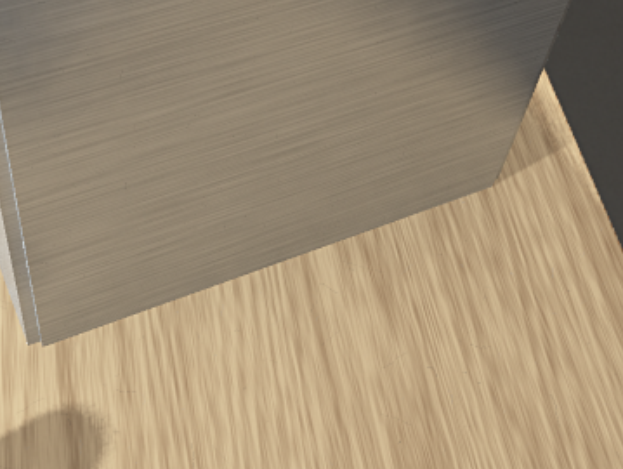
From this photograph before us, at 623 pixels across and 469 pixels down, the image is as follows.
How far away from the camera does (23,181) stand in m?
0.422

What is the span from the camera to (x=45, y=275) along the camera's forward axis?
48.2cm

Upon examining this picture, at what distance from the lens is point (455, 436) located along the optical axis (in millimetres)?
531

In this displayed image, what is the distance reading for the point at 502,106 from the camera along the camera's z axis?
0.549 meters

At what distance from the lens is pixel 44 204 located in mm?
440
